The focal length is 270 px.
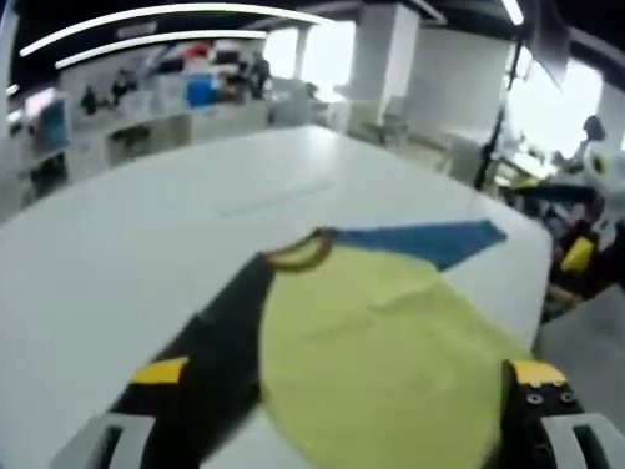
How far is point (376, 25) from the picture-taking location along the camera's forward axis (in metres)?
3.364

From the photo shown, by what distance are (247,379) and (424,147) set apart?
4862mm

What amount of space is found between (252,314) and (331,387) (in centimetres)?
13.4

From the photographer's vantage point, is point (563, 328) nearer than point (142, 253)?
Yes

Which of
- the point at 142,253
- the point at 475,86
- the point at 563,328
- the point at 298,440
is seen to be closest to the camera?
the point at 298,440

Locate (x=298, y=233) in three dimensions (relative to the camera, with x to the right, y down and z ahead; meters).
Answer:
(-0.025, -0.001, 0.481)

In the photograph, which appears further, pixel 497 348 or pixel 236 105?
pixel 236 105

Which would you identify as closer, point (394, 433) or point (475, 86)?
point (394, 433)

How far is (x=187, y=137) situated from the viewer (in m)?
2.156

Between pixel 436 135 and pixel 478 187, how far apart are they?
4290 millimetres

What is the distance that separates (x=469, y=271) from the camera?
418 millimetres

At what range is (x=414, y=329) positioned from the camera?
308 mm

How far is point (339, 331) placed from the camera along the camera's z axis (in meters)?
0.307

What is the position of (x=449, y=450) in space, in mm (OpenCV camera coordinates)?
(130, 215, 171)

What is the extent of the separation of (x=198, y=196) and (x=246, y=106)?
205.0 cm

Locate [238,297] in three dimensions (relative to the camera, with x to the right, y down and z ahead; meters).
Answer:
(-0.100, 0.083, 0.342)

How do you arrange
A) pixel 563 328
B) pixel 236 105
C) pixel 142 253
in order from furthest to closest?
pixel 236 105, pixel 142 253, pixel 563 328

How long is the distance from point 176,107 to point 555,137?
4.473 m

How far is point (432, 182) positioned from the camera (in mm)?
775

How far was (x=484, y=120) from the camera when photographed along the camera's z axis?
369.5 cm

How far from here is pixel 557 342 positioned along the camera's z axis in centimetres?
24.4

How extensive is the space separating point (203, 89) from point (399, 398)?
2.601 m

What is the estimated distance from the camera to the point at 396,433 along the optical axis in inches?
7.73
